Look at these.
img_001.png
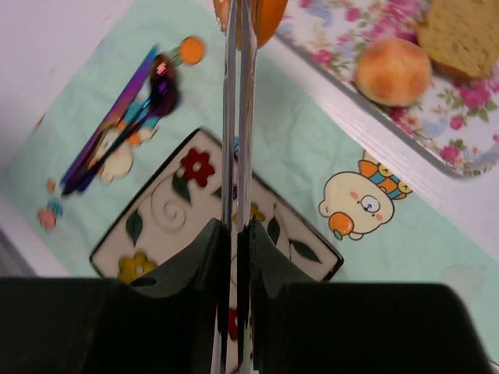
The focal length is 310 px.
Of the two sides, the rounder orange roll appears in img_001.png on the right.
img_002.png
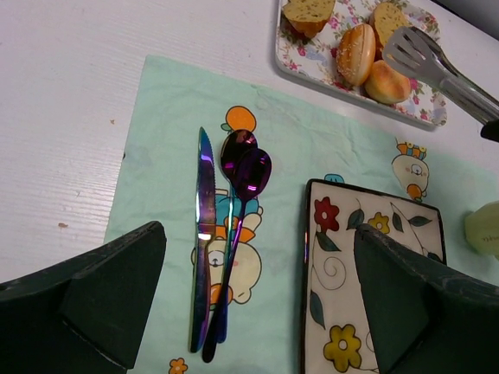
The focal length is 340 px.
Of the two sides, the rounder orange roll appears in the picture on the right.
